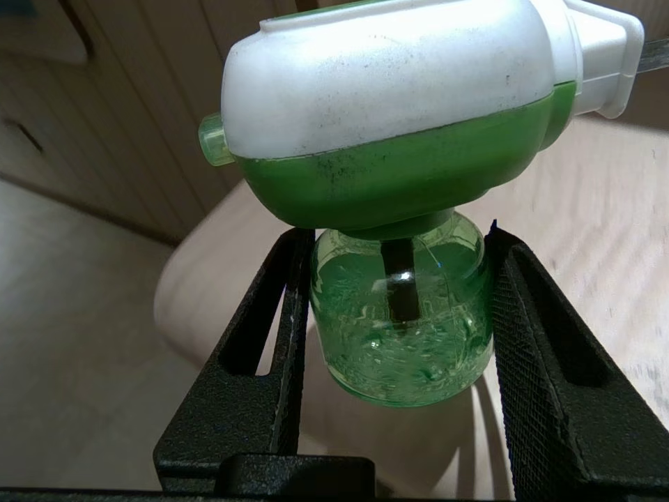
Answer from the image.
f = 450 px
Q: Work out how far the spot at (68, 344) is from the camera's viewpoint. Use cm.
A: 121.3 cm
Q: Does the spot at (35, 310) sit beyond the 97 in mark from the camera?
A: no
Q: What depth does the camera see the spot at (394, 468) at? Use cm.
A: 17.6 cm
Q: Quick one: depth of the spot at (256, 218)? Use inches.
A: 9.8 in
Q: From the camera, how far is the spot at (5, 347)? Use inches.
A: 49.2 in
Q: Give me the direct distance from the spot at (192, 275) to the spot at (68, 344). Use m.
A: 1.178 m
